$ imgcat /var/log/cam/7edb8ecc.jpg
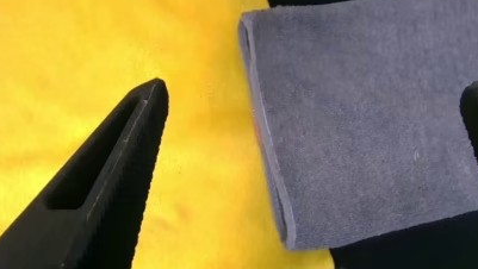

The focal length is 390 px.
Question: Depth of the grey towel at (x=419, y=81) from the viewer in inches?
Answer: Around 11.6 in

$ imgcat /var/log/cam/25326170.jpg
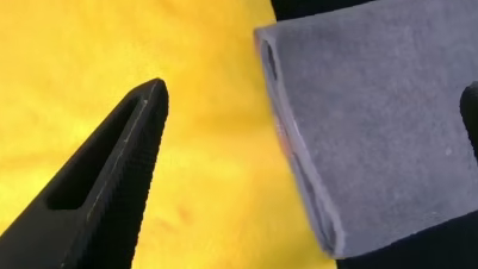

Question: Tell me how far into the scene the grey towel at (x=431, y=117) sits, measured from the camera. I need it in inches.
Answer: Around 11.5 in

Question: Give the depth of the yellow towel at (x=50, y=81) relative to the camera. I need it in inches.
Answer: Around 10.4 in

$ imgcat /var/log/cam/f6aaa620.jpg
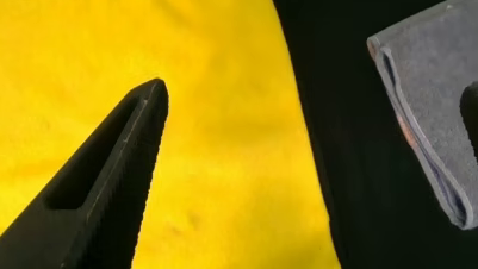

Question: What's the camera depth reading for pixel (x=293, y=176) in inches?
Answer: Around 11.1 in

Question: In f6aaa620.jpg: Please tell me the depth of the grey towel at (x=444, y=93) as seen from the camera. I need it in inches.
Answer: Around 12.0 in

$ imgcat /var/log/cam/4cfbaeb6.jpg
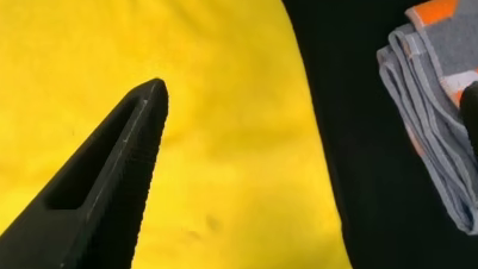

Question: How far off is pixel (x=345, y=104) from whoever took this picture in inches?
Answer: Around 12.3 in

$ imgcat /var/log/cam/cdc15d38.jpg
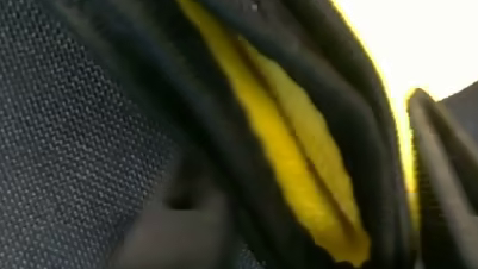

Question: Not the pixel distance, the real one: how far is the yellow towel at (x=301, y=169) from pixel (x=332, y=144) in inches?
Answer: Around 0.4 in

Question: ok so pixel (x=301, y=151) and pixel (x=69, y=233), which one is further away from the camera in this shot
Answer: Pixel (x=69, y=233)

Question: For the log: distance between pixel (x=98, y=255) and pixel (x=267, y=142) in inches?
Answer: Around 2.3 in

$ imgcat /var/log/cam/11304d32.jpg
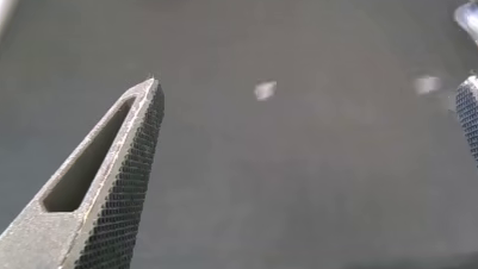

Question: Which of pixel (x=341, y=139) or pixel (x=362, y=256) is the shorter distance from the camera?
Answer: Pixel (x=362, y=256)

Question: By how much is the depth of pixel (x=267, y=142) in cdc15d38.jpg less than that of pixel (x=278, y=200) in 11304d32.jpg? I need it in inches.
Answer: 11.7 in

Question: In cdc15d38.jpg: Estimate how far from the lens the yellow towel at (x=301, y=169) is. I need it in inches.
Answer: Around 3.3 in

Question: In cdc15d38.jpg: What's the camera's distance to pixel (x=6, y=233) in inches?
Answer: Around 3.9 in

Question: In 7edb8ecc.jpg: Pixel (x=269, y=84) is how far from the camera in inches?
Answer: Around 11.0 in

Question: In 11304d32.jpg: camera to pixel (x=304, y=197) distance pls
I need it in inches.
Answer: Around 15.1 in

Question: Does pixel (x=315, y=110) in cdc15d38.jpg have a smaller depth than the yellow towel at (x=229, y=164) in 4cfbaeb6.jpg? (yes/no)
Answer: Yes

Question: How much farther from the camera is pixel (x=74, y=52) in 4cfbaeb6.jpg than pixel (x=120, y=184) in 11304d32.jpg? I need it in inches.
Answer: 7.5 in

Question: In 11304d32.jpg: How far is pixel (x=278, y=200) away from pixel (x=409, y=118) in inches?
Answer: Around 7.6 in

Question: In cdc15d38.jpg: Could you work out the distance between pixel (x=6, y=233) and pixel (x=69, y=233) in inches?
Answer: Around 0.6 in

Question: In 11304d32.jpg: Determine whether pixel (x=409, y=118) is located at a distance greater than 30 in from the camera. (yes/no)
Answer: No

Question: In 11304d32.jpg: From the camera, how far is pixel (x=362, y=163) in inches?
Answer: Around 16.0 in

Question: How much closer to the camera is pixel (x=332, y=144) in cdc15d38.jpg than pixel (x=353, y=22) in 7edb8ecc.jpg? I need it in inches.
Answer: 8.6 in

